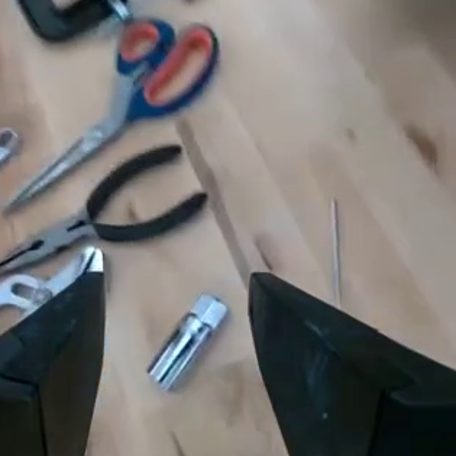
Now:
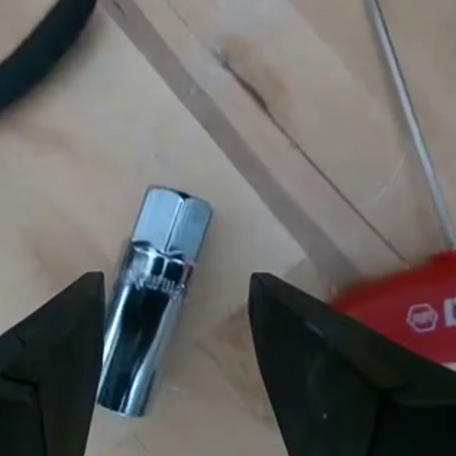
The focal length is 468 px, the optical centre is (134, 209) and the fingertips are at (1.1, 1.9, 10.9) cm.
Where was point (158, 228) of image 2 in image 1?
[202, 310]
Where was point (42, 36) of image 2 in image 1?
[177, 212]
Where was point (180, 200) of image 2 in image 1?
[215, 301]
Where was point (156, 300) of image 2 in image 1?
[193, 340]
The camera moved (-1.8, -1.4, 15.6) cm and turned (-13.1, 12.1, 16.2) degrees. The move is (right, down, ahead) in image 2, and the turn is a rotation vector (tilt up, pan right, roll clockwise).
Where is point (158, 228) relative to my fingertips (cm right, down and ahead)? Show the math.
Same point in image 1: (202, 310)
Lens distortion: small
Corrected for the turn = (202, 310) rotated by (13.1, -12.1, -16.2) degrees = (113, 194)
Shift in x = 113 - 158 = -45 px
Pixels from centre = 113 - 134 = -21 px
Depth = (focal length * move right - pixels from centre * move ahead) / shift = (468 * (-1.8) - (-21) * 15.6) / (-45) = (-842.4 - (-327.6)) / (-45) = -514.8 / (-45) = 11.4 cm
Right of the camera = (x - centre x) * depth / focal length = (158 - 134) * 11.4 / 468 = 0.6 cm
Down from the camera = (y - centre y) * depth / focal length = (228 - 209) * 11.4 / 468 = 0.5 cm
Offset = (right, down, depth) - fingertips = (0.6, 0.5, 11.4) - (1.1, 1.9, 10.9) = (-0.5, -1.4, 0.5) cm
If I closed now, would that point be between the fingertips? maybe
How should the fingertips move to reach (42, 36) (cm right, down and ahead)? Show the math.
Same point in image 1: (177, 212)
Lens distortion: small
Corrected for the turn = (177, 212) rotated by (13.1, -12.1, -16.2) degrees = (62, 106)
Shift in y = 106 - 36 = 70 px
Pixels from centre = 106 - 209 = -103 px
Depth = (focal length * move down - pixels from centre * move ahead) / shift = (468 * (-1.4) - (-103) * 15.6) / 70 = (-655.2 - (-1606.8)) / 70 = 951.6 / 70 = 13.6 cm
Right of the camera = (x - centre x) * depth / focal length = (42 - 134) * 13.6 / 468 = -2.7 cm
Down from the camera = (y - centre y) * depth / focal length = (36 - 209) * 13.6 / 468 = -5.0 cm
Offset = (right, down, depth) - fingertips = (-2.7, -5.0, 13.6) - (1.1, 1.9, 10.9) = (-3.8, -6.9, 2.7) cm
If I closed now, would that point be between the fingertips? no
